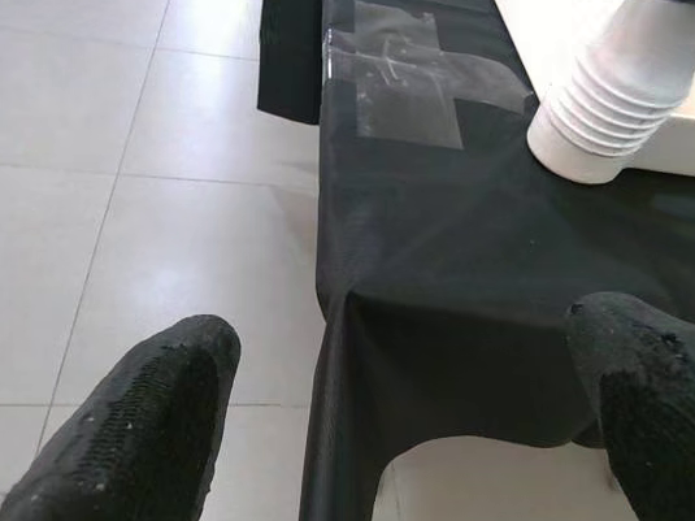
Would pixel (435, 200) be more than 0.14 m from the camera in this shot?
Yes.
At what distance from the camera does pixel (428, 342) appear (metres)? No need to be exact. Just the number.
0.24
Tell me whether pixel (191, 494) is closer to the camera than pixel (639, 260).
Yes.
